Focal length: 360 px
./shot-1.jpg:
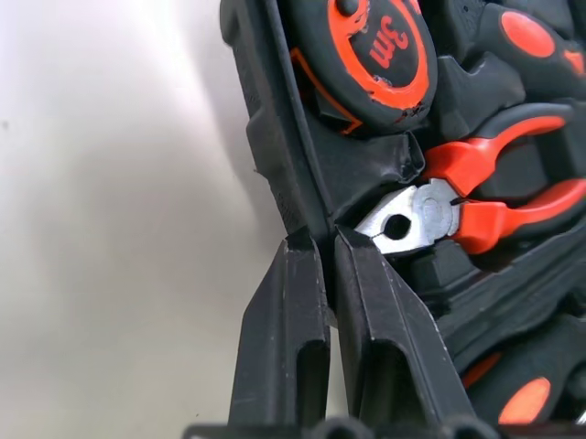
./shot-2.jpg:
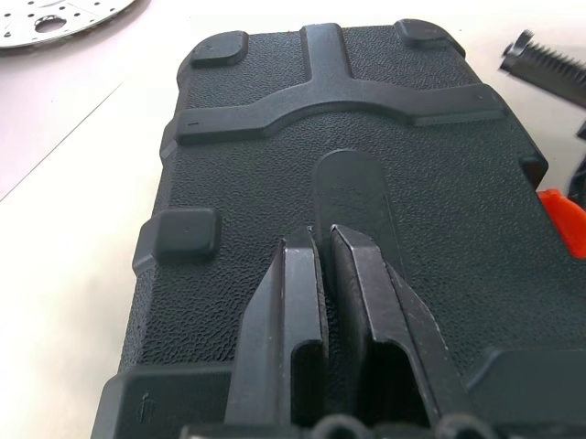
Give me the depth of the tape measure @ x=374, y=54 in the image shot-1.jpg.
Approximately 3.8 inches.
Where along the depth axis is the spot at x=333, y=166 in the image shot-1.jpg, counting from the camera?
Approximately 4.0 inches.
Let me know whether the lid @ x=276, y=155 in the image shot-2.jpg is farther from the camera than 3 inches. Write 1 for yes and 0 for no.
1
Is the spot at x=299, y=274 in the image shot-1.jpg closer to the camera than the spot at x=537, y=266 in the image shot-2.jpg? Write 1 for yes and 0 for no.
1
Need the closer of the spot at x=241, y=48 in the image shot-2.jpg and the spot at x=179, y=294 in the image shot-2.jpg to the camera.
The spot at x=179, y=294 in the image shot-2.jpg.
